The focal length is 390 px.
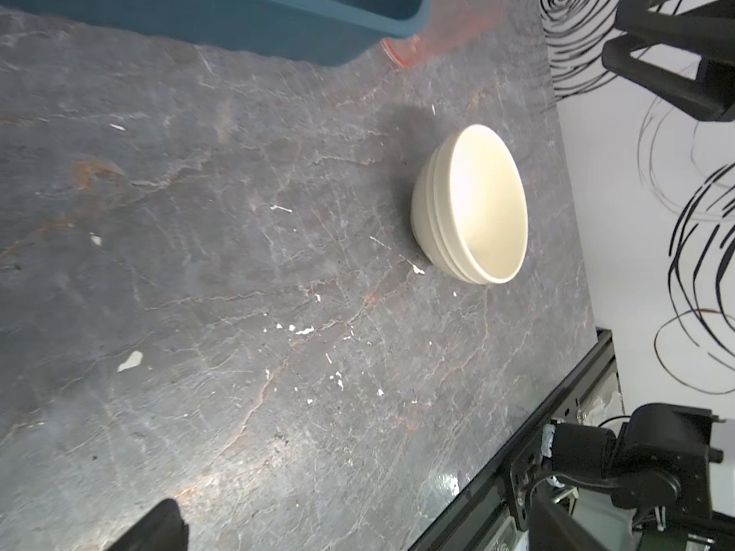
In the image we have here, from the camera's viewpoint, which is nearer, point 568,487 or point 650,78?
point 650,78

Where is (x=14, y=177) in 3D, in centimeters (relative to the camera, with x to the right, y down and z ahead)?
(-14.6, -3.7, 15.7)

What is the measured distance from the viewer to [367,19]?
0.210 metres

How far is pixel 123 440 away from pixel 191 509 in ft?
0.158

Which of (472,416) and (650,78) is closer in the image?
(650,78)

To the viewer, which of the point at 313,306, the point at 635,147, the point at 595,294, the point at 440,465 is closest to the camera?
the point at 313,306

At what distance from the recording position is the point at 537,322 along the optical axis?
0.477 m

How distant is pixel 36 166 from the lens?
16.2 centimetres

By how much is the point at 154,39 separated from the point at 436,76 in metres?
0.264

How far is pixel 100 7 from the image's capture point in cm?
16.3

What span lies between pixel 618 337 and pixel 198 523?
68.9cm

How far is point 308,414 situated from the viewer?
0.780 ft

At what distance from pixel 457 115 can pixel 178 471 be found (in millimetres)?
378

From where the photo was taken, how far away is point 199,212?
20.8cm

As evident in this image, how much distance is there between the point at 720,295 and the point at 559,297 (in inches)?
9.43

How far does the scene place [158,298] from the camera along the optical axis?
188 mm

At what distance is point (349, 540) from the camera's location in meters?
0.246

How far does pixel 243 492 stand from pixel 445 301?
0.729ft

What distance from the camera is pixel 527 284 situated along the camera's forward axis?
0.473 m

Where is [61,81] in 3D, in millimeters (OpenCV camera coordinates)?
(-137, -80, 173)

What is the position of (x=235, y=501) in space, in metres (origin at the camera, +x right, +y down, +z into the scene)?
(-0.071, 0.114, 0.199)

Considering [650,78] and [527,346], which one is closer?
[650,78]

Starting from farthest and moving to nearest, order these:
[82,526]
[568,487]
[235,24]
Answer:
[568,487] > [235,24] > [82,526]
